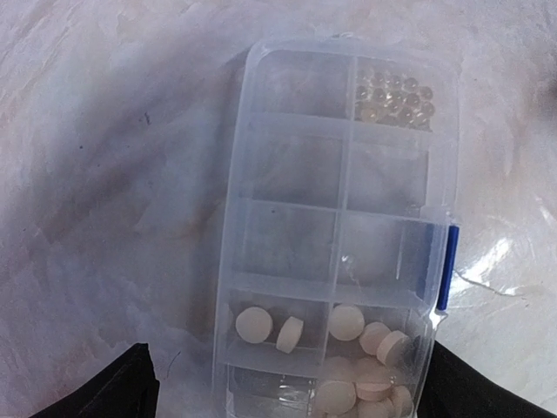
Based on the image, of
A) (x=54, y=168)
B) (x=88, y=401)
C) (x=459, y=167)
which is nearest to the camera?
(x=88, y=401)

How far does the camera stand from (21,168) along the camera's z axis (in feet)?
0.399

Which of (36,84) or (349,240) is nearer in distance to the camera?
(349,240)

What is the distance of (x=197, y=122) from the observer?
0.109 meters

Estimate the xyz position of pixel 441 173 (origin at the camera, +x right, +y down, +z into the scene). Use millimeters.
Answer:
(57, -13, 98)

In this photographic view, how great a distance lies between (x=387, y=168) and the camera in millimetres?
100

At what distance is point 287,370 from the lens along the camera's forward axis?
10.3 cm

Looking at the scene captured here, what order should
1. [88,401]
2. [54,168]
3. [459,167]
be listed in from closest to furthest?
1. [88,401]
2. [459,167]
3. [54,168]

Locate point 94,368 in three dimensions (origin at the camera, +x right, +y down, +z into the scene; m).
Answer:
(-0.088, 0.076, 0.114)

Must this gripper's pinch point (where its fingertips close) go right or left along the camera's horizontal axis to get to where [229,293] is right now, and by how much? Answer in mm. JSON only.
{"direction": "left", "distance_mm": 19}

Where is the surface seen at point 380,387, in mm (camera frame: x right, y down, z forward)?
(35, 61, 90)

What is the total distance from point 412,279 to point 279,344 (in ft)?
0.172

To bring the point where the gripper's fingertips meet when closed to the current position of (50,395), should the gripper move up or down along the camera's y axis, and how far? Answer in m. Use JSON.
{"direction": "down", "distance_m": 0.057}

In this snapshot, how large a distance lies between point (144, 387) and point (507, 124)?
0.163m

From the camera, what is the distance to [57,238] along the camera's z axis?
0.117m

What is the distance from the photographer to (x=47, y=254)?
0.387ft

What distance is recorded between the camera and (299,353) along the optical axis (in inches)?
4.04

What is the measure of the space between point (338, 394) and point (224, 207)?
78mm

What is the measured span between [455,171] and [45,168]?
0.178 m

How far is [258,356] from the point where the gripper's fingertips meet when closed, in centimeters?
1.4

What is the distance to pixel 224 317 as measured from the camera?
0.107m

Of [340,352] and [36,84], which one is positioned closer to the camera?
[340,352]

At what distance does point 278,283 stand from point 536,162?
0.113 m

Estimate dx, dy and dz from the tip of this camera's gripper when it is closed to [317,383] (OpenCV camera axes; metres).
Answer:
(0.013, 0.013, 0.005)

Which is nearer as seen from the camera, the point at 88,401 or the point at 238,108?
the point at 88,401

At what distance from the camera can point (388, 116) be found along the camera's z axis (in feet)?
0.329
